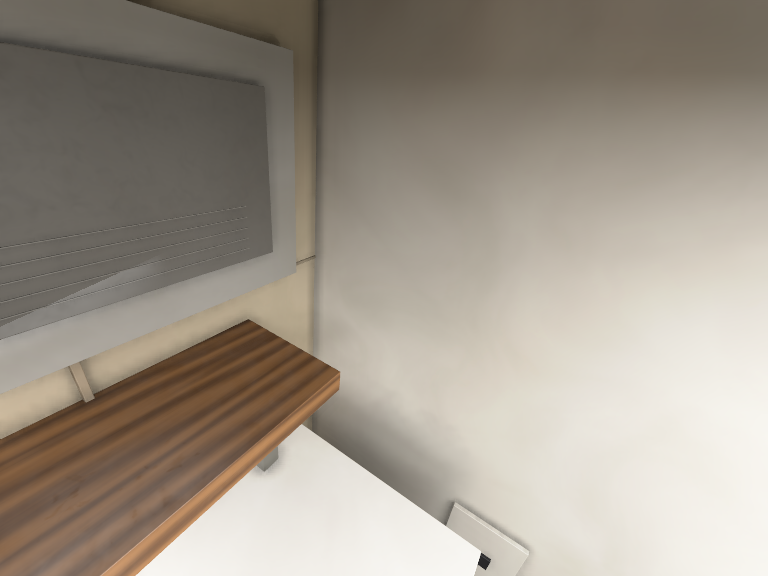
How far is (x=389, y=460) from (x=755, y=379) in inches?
41.66

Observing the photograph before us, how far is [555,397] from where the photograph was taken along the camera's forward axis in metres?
0.799

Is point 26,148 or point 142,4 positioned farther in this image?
point 142,4

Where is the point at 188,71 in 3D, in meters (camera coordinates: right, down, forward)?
(-0.341, -0.378, 0.565)

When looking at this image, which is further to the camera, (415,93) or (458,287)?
(458,287)

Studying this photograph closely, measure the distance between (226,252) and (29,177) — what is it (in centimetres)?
32.4

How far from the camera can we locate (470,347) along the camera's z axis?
2.888 ft

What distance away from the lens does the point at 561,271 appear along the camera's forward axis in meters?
0.693

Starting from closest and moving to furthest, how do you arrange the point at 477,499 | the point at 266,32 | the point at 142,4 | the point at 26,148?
the point at 26,148, the point at 142,4, the point at 266,32, the point at 477,499

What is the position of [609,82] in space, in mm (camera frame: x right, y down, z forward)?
(384, -350, 551)

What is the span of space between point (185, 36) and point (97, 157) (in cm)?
25.3

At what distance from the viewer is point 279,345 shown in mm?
842

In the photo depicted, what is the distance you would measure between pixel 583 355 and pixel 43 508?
992 mm

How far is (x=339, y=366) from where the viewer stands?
47.92 inches

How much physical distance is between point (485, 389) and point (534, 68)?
0.752 metres

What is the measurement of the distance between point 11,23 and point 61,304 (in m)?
0.370

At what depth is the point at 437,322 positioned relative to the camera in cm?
91.0

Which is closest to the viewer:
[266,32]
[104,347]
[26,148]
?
[26,148]

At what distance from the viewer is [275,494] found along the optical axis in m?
0.822

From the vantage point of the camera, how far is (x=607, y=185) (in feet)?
1.970

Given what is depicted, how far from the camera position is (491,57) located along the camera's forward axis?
628 mm

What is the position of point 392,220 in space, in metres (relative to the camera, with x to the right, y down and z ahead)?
(0.023, -0.182, 0.874)

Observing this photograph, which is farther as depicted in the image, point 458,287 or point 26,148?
point 458,287
